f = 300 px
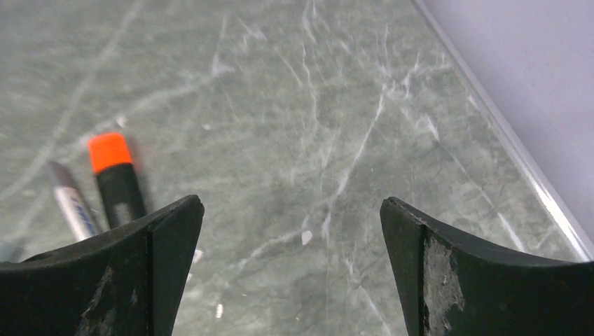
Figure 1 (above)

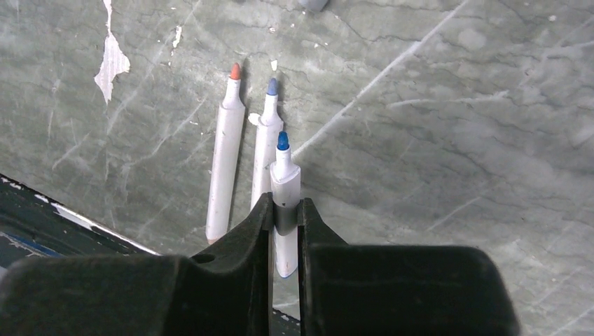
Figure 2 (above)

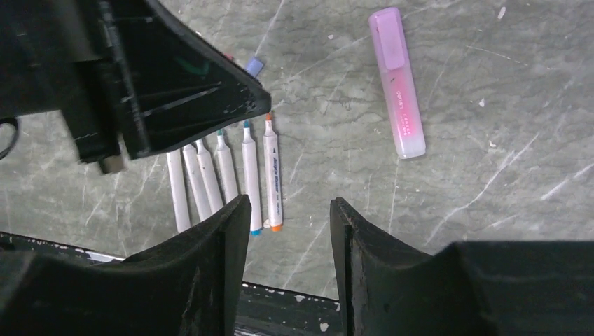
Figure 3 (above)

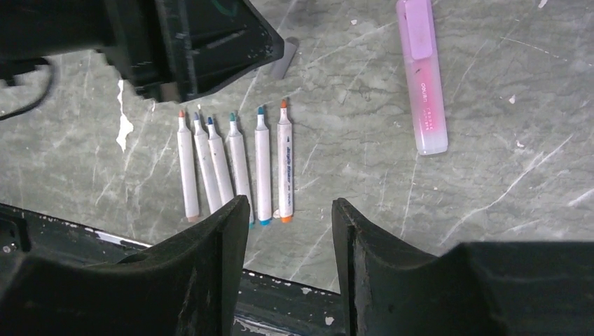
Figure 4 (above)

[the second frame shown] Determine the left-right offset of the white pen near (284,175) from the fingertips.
0.002m to the left
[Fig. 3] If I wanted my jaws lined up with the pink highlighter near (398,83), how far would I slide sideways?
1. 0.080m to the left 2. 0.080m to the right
2.
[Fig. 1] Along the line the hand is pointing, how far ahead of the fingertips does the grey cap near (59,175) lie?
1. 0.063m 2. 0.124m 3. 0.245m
1.
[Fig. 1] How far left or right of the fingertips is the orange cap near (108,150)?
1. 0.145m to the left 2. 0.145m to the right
1.
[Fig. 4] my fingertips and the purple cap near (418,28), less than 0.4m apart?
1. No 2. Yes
2.
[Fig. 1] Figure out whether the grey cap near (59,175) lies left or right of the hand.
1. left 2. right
1.
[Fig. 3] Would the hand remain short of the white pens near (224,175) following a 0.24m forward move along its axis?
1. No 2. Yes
1.
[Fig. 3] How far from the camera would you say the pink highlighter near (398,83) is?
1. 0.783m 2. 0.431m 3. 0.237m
3.
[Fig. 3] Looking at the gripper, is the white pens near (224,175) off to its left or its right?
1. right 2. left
2.
